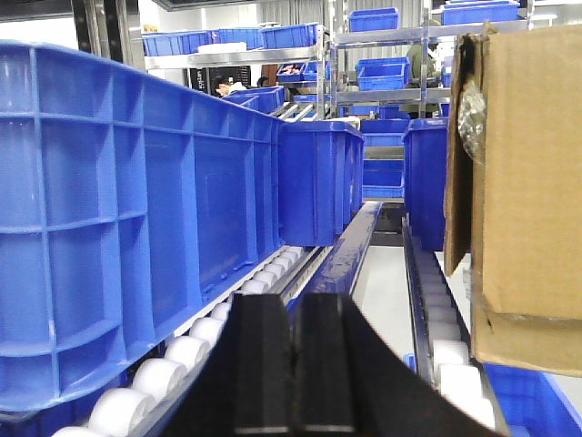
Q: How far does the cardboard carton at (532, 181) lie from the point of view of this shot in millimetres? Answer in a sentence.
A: The cardboard carton at (532, 181) is at a depth of 248 mm.
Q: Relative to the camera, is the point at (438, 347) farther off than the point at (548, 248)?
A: yep
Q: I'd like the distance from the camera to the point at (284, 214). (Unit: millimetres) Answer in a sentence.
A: The camera is separated from the point at (284, 214) by 616 mm.
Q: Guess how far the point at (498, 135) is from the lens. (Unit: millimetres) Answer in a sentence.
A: The camera depth at the point at (498, 135) is 251 mm.
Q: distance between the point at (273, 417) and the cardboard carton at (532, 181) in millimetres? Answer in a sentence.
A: The cardboard carton at (532, 181) lies at a distance from the point at (273, 417) of about 229 mm.
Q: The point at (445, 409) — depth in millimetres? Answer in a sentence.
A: The point at (445, 409) lies at roughly 67 mm from the camera.
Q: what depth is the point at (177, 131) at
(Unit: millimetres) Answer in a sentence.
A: From where the picture was taken, the point at (177, 131) is about 317 mm away.
